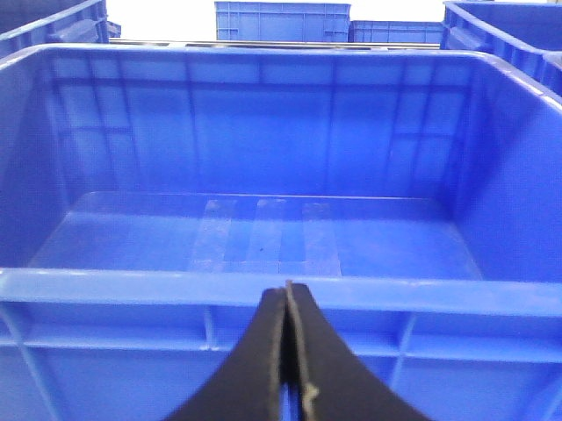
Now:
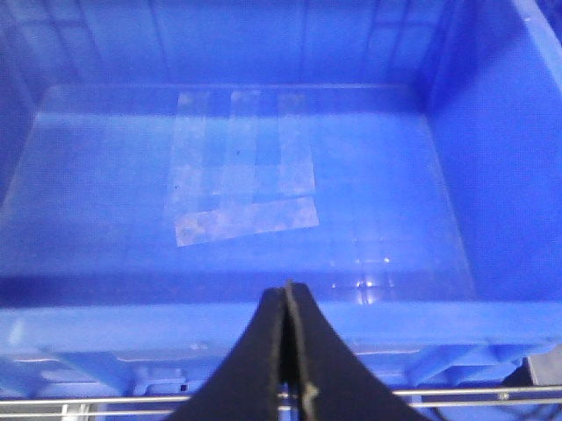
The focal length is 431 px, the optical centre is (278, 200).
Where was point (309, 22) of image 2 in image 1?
[333, 132]
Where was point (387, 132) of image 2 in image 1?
[416, 236]
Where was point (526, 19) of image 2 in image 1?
[541, 96]
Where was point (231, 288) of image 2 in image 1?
hidden
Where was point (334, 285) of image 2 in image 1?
hidden
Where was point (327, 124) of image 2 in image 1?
[354, 227]
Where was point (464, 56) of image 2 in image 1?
[485, 153]
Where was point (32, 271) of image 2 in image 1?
hidden
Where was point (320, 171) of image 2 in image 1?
[349, 267]
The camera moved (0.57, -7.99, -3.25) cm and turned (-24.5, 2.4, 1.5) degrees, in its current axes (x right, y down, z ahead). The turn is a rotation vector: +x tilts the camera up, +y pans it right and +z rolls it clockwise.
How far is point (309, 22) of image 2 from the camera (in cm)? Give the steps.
In image 1: (333, 132)
Lens distortion: small
Without the rotation = (333, 132) rotated by (24.5, -2.4, -1.5) degrees = (318, -86)
Disparity in y = -86 - 22 = -108 px
Pixels from centre = -86 - 200 = -286 px
Depth = (focal length * move down - pixels from centre * move ahead) / disparity = (431 * (-7.99) - (-286) * (-3.25)) / (-108) = (-3443.69 - 929.5) / (-108) = -4373.19 / (-108) = 40.5 cm
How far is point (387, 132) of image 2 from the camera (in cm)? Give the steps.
In image 1: (416, 236)
Lens distortion: small
Without the rotation = (416, 236) rotated by (24.5, -2.4, -1.5) degrees = (402, 43)
Disparity in y = 43 - 132 = -89 px
Pixels from centre = 43 - 200 = -157 px
Depth = (focal length * move down - pixels from centre * move ahead) / disparity = (431 * (-7.99) - (-157) * (-3.25)) / (-89) = (-3443.69 - 510.25) / (-89) = -3953.94 / (-89) = 44.4 cm
